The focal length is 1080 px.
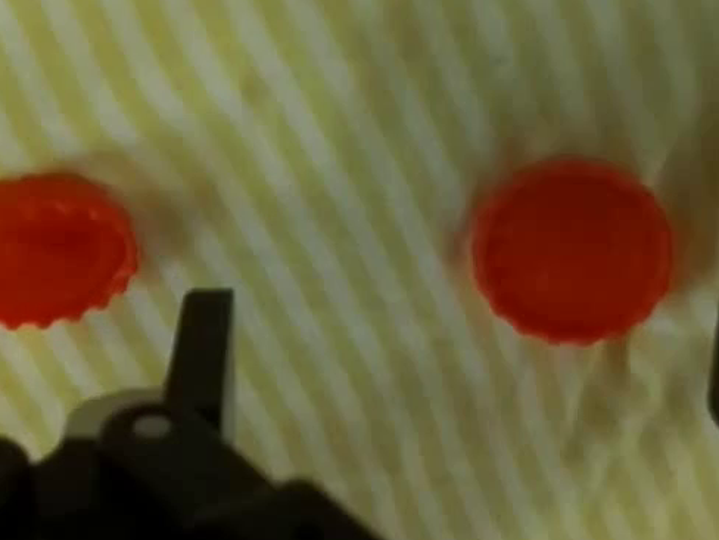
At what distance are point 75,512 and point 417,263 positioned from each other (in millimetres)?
76

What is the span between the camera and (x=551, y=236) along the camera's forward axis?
6.62 inches

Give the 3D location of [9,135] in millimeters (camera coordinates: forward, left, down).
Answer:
(156, 52, -20)

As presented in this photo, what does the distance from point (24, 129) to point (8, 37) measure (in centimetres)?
1.4

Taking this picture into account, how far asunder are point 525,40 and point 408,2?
0.02 metres

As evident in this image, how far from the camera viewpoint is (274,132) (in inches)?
6.27

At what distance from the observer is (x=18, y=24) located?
14.8cm

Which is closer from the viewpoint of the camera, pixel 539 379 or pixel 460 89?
pixel 460 89

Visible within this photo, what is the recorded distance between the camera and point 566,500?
20.0 cm

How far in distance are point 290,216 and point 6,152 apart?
44 millimetres

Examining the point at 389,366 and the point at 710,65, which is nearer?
the point at 710,65

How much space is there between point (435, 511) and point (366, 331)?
4.1 cm

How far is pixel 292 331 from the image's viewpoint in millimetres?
178

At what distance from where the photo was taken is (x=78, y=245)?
16.1 cm

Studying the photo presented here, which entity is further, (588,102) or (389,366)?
(389,366)

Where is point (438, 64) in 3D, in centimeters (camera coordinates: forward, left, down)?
(15.6, -1.1, -3.0)

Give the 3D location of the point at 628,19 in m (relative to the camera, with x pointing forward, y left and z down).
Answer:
(0.154, -0.038, -0.035)

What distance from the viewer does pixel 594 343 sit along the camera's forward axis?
17.7cm

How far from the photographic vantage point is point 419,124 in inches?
6.32

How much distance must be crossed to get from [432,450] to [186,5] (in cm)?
8.9

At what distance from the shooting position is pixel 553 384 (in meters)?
0.19
